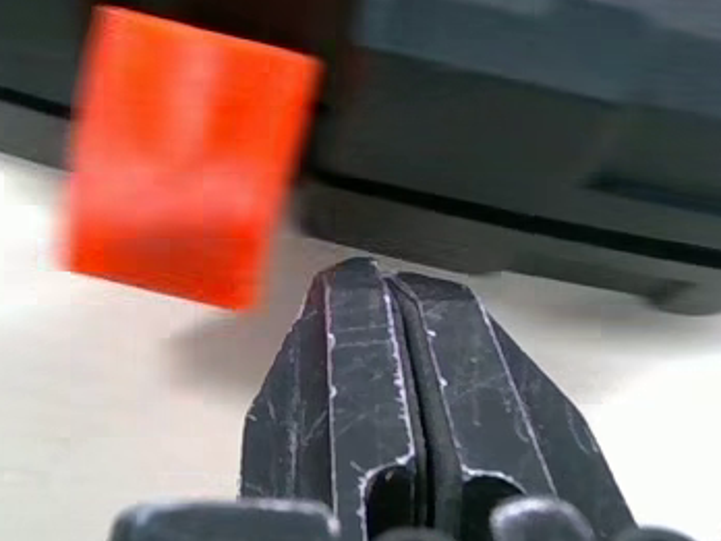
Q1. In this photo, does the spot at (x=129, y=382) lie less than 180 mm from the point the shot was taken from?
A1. yes

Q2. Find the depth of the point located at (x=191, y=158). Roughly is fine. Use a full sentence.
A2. In camera coordinates, the point located at (x=191, y=158) has a depth of 96 mm.

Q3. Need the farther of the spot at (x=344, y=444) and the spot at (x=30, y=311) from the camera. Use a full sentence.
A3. Seen from the camera, of the spot at (x=344, y=444) and the spot at (x=30, y=311) the further one is the spot at (x=30, y=311).

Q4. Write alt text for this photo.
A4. A closed, scuffed black gripper points toward a blurry bright red-orange piece and a dark object on a pale surface.

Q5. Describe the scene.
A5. A worn black gripper with its jaws together reaches up from the bottom of the view over a pale surface. Ahead of it is a large dark grey object with a black line along it, and a bright red-orange four-sided piece is at the upper left. The background is blurry, while the gripper is sharper.

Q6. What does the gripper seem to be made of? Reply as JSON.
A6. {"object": "gripper", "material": "hard plastic or painted metal"}

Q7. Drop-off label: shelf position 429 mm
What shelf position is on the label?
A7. 429 mm

